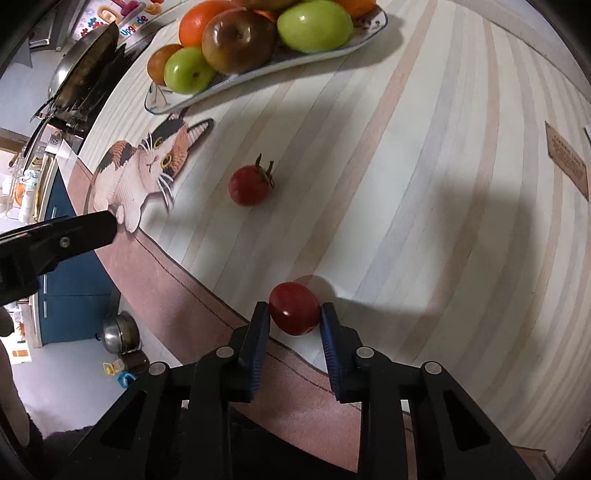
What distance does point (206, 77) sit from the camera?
0.513 feet

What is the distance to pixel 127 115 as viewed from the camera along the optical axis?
0.833 ft

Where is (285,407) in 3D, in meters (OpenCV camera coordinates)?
(-0.006, 0.113, 0.136)

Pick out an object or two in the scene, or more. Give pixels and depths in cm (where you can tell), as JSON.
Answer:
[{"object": "dark pan", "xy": [88, 55]}, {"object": "small red tomato", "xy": [294, 308], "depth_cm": 11.5}, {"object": "metal pot", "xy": [120, 332], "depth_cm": 87.0}, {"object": "white plate", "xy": [159, 107], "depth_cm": 18.3}, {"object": "brown label", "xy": [567, 162]}]

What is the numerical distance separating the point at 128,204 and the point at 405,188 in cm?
27.6

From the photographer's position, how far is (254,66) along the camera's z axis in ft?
0.453

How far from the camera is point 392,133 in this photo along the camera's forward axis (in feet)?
0.431

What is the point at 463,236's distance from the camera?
11.3cm

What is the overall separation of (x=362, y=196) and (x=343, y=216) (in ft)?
0.059

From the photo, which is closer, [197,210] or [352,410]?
[352,410]

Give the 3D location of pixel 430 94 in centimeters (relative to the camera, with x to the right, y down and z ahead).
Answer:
(10.7, -12.3, 12.3)

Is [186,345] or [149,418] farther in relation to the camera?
[186,345]

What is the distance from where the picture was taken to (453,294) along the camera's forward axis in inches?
4.41

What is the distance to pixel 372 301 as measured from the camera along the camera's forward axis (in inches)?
5.01

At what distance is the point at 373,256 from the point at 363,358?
0.233 ft

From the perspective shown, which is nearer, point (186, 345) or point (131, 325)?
point (186, 345)

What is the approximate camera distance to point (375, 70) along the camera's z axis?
0.451ft

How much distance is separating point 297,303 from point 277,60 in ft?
0.623
